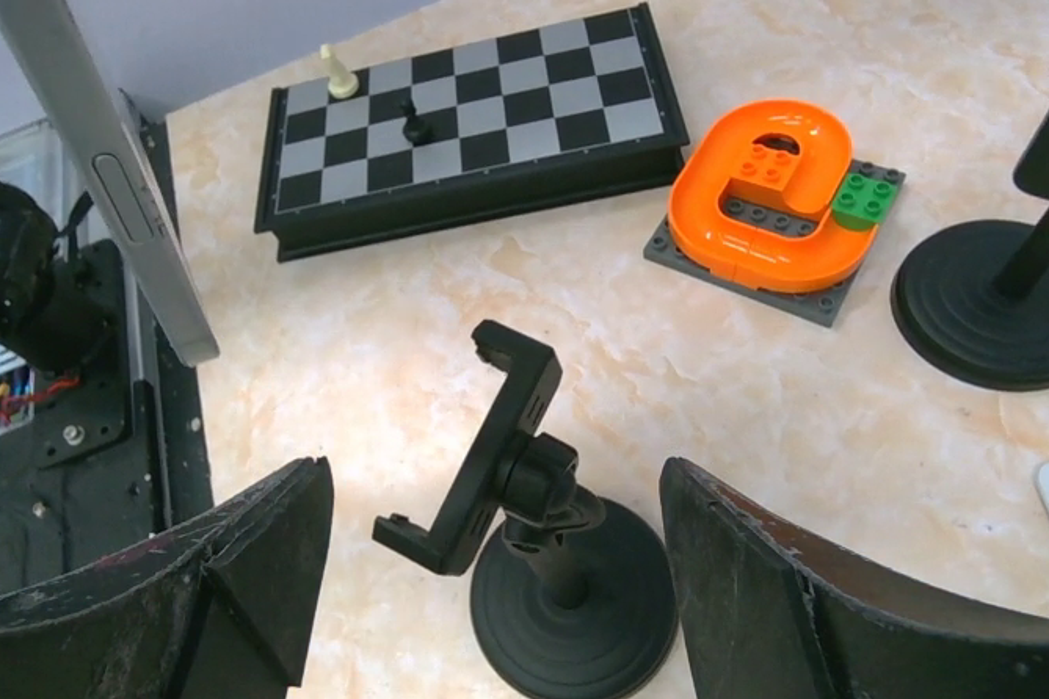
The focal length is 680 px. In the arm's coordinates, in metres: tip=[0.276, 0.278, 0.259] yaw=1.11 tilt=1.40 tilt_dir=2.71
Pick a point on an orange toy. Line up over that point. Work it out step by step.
Orange toy: at (770, 160)
Spot straight below the gripper: (573, 646)
Error right in the image ≈ 0.147 m
Error up in the image ≈ 0.292 m
Image right, in the arm's axes = (cos(yaw), sin(yaw)) = (cos(1.11), sin(1.11)) = (0.445, 0.896)
Image up, in the arm's axes = (-sin(yaw), cos(yaw)) = (-0.896, 0.445)
Move = error right · image right + error up · image up = 0.147 · (0.445, 0.896) + 0.292 · (-0.896, 0.445) = (-0.196, 0.262) m
Goal = tip + move = (0.276, 0.278) + (-0.196, 0.262) = (0.080, 0.540) m
Distance to move = √((-0.196)² + 0.262²) = 0.327 m
Lined up before moving (within 0.02 m)? 0.327 ≥ 0.02, so no
